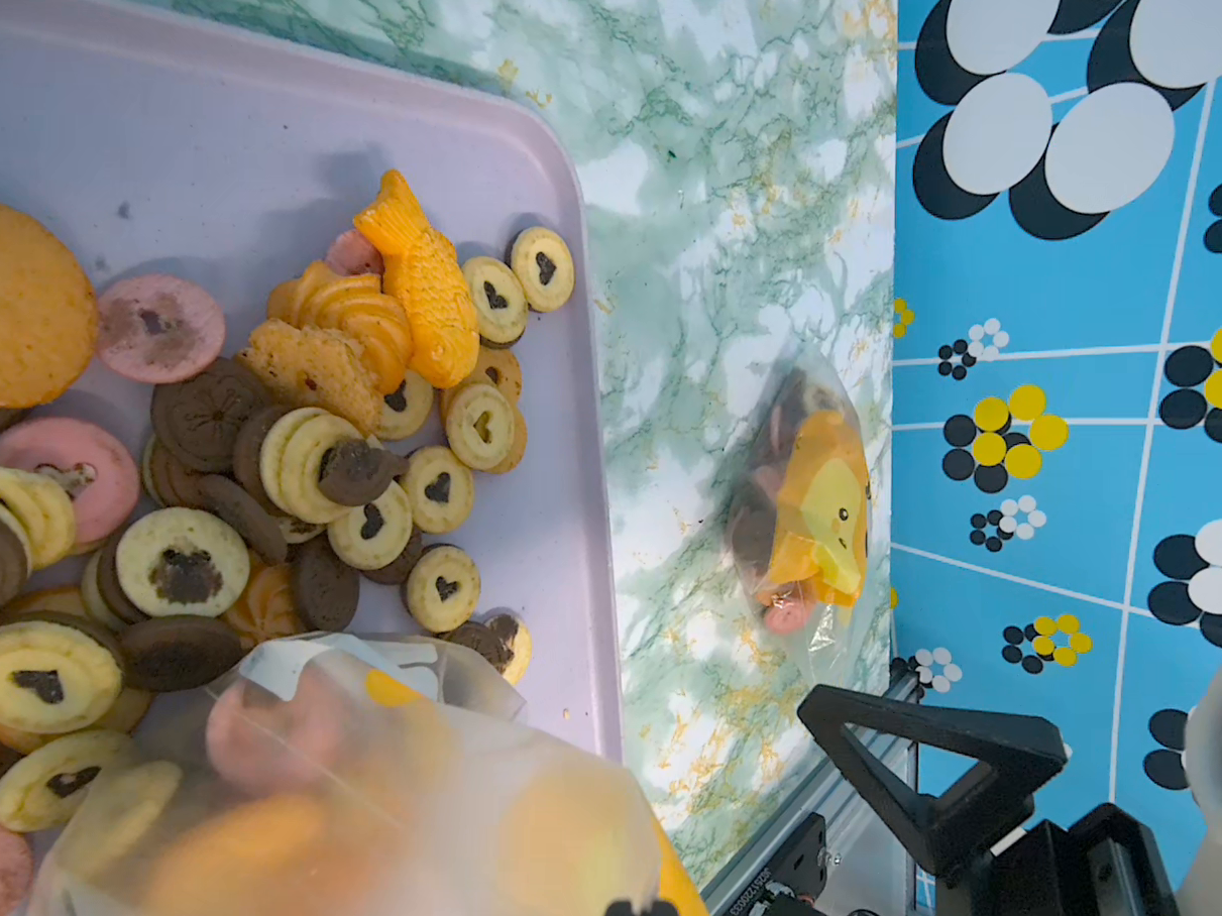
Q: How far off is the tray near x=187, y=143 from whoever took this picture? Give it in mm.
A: around 191 millimeters
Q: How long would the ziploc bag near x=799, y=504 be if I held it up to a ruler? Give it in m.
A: around 0.202 meters
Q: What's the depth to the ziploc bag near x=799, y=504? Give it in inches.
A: around 15.9 inches
